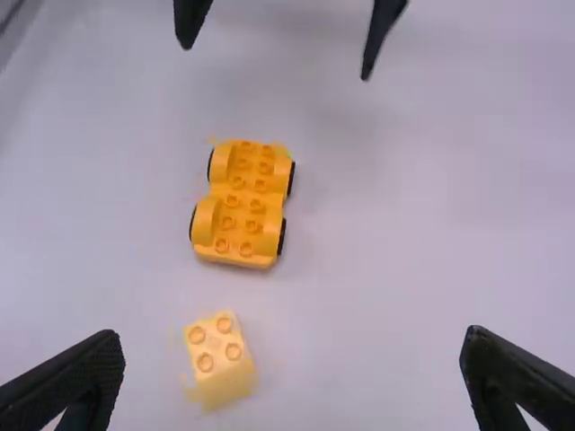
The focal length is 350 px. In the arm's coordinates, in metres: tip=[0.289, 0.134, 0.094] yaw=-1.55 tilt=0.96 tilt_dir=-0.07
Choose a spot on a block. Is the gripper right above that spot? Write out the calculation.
Block: at (220, 360)
Going straight down, the gripper lands at: (264, 382)
Offset right in the picture: about -0.026 m
Offset up in the picture: about 0.010 m
Picture right, in the arm's axes = (cos(yaw), sin(yaw)) = (cos(-1.55), sin(-1.55)) = (0.021, -1.000)
Picture up, in the arm's axes = (-sin(yaw), cos(yaw)) = (1.000, 0.021)
Move = offset right * picture right + offset up * picture up = -0.026 * (0.021, -1.000) + 0.010 * (1.000, 0.021) = (0.009, 0.026) m
New position = tip + move = (0.289, 0.134) + (0.009, 0.026) = (0.298, 0.160) m
Distance to move = sqrt(0.009^2 + 0.026^2) = 0.028 m
Lined up (within 0.02 m)? 0.028 >= 0.02, so no
